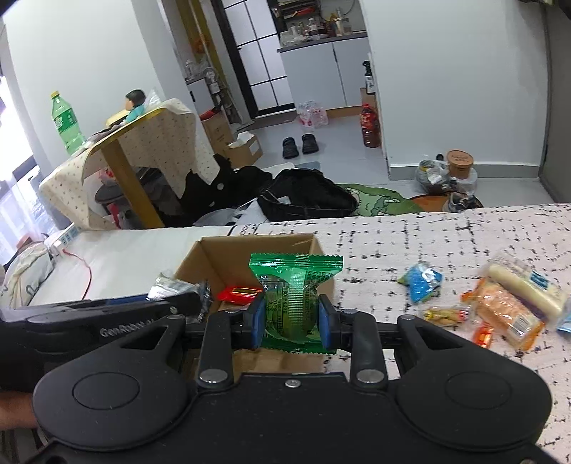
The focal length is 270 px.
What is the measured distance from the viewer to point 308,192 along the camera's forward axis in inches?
42.64

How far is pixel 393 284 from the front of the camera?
12.42 inches

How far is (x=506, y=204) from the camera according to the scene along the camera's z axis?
94.9 centimetres

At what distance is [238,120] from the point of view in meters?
2.959

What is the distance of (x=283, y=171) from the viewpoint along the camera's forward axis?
1134mm

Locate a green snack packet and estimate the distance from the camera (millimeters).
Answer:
(294, 286), 129 millimeters

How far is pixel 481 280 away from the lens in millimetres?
259

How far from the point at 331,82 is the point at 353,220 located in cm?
215.9

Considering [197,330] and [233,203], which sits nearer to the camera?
[197,330]

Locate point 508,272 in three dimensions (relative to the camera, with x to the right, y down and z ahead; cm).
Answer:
(24.7, 4.3, 23.0)

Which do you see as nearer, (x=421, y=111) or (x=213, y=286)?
(x=213, y=286)

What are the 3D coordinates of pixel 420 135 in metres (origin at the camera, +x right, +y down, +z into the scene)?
(0.640, -0.500, 1.162)

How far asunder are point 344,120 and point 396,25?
52.51 inches

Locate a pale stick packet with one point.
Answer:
(525, 291)

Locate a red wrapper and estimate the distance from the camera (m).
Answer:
[239, 293], 0.331 m

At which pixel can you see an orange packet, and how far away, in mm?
[507, 318], 199 mm

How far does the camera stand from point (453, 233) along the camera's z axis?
33.1 centimetres

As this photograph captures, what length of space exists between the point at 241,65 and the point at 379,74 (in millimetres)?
2197

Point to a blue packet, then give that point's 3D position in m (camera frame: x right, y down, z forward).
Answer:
[421,280], at (0.148, 0.053, 0.278)

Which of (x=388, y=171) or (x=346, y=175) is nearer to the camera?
(x=388, y=171)

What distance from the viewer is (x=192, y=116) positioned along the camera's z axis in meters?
0.763

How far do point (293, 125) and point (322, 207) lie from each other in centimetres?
164.1
